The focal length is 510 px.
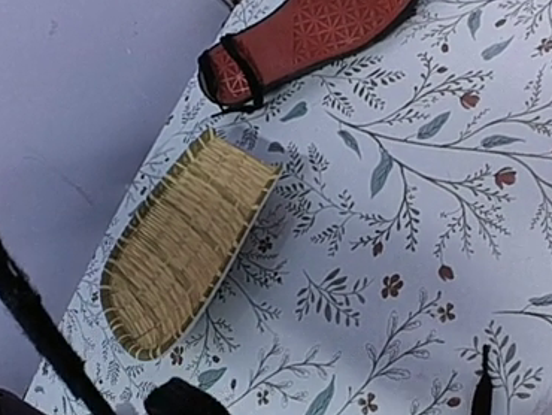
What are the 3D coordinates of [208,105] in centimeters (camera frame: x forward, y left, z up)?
(58.0, 7.8, 11.9)

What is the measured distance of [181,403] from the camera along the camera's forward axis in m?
0.09

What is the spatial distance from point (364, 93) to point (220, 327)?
234 mm

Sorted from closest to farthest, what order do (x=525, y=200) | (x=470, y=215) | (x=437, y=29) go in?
(x=525, y=200), (x=470, y=215), (x=437, y=29)

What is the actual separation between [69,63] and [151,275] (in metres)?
0.31

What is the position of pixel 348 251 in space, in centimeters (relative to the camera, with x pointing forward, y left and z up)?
(36.8, -5.3, -3.2)

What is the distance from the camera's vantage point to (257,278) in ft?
1.35

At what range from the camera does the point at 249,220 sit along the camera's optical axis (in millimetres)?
399

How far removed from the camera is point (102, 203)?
67.5 cm

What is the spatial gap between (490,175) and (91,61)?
1.679 ft

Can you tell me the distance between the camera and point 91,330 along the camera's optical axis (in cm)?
53.3

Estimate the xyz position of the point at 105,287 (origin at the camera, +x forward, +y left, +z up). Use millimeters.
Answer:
(489, 172, -80)

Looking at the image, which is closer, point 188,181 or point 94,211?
point 188,181

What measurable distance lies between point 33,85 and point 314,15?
0.36m

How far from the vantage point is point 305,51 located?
45.4cm

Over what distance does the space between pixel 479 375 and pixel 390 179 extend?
16.0cm

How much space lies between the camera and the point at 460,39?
15.16 inches

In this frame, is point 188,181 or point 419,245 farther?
point 188,181

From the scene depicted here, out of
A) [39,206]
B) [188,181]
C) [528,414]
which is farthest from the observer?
[39,206]

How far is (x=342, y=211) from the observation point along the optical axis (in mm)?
387

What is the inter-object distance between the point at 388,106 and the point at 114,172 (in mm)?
416

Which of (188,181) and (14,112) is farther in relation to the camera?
(14,112)

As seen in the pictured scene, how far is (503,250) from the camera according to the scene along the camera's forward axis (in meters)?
0.29
